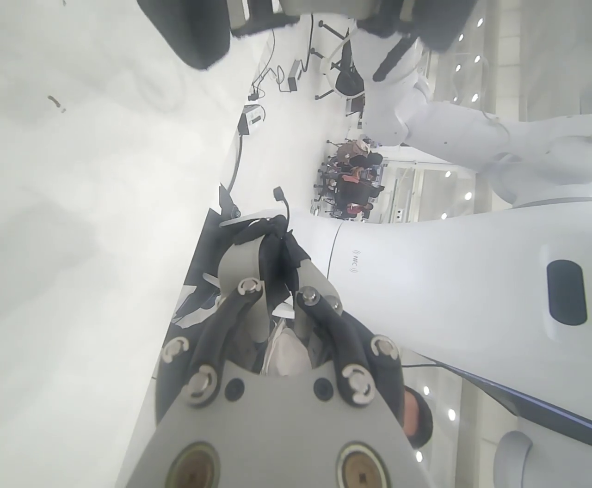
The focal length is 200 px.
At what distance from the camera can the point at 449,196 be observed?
4.104m

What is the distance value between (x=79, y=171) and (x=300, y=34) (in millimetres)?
2692

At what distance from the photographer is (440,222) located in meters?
0.345

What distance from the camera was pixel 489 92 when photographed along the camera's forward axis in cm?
380.6

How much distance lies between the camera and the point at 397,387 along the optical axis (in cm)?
6.3

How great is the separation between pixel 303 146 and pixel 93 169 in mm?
2871

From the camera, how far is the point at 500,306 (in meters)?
0.253

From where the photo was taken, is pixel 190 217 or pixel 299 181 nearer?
pixel 190 217

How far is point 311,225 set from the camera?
40.0 cm

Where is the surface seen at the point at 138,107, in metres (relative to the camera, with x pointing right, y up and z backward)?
(-0.163, 0.150, -0.230)

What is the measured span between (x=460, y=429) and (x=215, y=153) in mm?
5046

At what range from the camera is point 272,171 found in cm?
206.6

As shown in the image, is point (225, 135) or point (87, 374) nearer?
point (87, 374)

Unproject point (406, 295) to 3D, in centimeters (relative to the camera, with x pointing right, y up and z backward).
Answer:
(18.5, -8.0, -31.2)

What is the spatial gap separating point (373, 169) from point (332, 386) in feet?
13.286

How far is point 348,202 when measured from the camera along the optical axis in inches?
149.92

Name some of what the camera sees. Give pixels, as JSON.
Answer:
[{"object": "black zip tie", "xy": [278, 193]}]

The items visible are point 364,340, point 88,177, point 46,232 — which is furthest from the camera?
point 88,177
